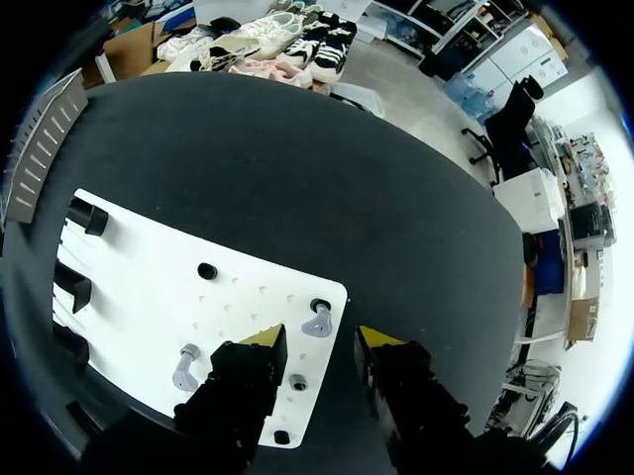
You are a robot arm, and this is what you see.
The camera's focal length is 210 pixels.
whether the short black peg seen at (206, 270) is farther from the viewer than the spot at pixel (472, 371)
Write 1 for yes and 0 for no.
0
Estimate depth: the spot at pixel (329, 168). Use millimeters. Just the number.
173
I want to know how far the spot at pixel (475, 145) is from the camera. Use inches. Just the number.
61.3
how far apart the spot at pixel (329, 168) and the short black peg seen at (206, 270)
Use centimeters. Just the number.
12.8
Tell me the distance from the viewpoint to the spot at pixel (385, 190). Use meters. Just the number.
0.185
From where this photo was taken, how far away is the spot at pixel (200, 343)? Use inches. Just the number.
4.7
